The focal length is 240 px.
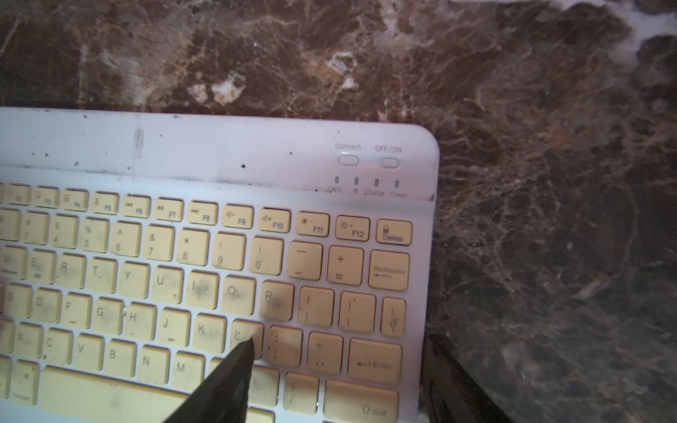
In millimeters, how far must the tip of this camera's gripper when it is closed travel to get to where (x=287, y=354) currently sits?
20

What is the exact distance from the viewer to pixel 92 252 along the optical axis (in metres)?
0.11

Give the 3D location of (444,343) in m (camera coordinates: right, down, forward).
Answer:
(0.044, 0.048, 0.096)

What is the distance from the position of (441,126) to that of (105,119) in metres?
0.16

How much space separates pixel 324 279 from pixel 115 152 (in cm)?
11.3

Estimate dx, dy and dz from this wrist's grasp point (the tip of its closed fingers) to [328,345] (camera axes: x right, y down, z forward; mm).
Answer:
(-3, -3, -1)

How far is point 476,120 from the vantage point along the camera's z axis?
9.7 centimetres

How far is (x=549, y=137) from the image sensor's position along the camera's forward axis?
0.307 ft

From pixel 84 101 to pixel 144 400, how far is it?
0.451ft

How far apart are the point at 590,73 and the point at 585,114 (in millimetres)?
15

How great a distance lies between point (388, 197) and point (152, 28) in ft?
0.45

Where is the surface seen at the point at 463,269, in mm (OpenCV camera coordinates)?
(52, 20, 96)

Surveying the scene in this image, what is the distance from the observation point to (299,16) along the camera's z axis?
108 millimetres

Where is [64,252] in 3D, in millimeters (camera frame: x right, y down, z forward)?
(-126, 15, 110)

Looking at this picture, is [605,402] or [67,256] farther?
[67,256]

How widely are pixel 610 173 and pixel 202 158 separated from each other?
0.544 ft

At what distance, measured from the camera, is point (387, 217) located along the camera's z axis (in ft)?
0.31

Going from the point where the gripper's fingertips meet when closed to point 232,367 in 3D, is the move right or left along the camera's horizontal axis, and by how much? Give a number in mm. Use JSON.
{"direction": "left", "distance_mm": 34}

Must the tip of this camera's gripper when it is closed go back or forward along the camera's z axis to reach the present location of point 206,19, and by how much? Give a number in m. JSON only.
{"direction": "forward", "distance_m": 0.018}

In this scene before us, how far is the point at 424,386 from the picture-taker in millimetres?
90

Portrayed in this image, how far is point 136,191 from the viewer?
0.11m

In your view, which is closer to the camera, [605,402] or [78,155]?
[605,402]

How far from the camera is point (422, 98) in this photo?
100 mm

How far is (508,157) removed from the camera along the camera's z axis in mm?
95
